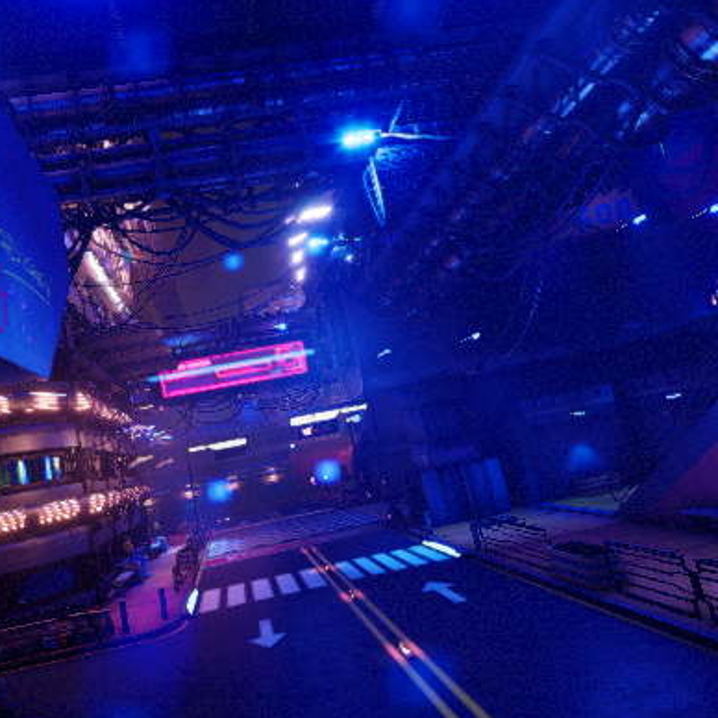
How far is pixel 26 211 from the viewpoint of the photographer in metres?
12.8

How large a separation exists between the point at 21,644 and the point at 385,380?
777 inches

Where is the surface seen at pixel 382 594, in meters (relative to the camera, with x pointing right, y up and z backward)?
(0.59, -7.66, -19.68)

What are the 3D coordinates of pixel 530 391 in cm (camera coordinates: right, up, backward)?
(925, -178, -3502)

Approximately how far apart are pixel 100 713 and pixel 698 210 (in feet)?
123

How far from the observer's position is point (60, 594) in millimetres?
23475

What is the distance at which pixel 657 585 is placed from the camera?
15698mm

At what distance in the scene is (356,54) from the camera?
21.9 m

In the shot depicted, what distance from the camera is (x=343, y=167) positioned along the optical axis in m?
20.8

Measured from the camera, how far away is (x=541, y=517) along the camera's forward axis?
2807cm

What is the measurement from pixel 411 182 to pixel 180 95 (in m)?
8.42

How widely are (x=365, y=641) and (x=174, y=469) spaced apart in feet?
190

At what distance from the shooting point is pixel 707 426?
65.0 ft

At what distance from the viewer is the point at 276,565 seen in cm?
2829

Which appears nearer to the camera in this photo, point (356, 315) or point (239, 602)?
point (239, 602)

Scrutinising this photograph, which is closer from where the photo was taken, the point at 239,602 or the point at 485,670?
the point at 485,670

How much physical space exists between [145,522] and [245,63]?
104 feet

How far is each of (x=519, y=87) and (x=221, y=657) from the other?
16.4 metres

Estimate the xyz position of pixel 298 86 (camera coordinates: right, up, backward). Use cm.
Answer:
(-222, 957, -2049)

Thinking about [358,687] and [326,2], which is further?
[326,2]

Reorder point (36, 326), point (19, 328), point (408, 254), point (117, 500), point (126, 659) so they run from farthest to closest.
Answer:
point (117, 500)
point (408, 254)
point (126, 659)
point (36, 326)
point (19, 328)

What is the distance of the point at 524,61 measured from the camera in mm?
13591

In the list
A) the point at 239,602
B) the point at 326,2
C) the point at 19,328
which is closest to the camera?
the point at 19,328
